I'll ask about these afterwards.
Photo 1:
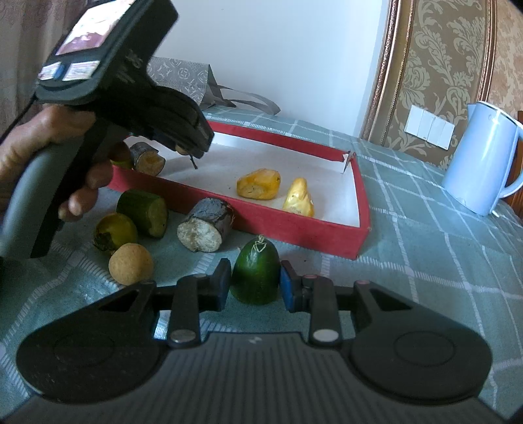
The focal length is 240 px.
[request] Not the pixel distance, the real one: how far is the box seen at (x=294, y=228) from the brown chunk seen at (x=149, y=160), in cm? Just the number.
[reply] 17.4
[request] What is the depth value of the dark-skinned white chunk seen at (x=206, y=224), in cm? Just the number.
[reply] 17.1
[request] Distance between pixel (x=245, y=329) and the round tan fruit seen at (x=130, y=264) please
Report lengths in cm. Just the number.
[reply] 8.2
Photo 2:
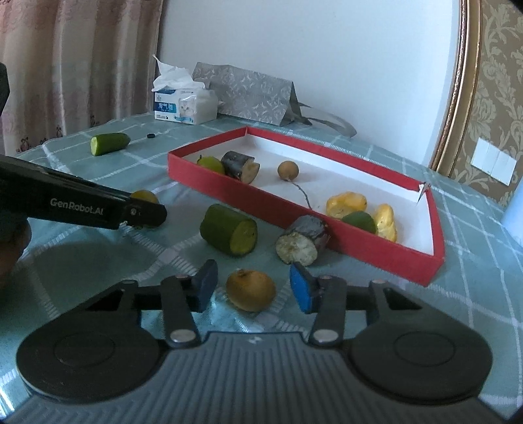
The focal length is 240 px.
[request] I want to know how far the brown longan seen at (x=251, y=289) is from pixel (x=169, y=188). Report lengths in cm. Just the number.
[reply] 19.2
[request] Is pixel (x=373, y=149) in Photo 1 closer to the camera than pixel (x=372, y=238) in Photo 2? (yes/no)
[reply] no
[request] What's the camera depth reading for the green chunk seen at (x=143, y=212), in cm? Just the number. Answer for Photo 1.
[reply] 17.3
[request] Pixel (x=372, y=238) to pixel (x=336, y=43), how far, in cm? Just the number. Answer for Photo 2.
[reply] 77.2
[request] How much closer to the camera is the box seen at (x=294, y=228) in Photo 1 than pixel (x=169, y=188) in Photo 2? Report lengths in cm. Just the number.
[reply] 7.8
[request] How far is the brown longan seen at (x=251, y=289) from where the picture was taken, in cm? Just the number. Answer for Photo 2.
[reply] 12.5
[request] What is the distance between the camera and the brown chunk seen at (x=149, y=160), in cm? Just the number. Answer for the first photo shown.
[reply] 25.1
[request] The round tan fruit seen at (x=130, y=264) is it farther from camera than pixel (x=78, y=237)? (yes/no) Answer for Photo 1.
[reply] no
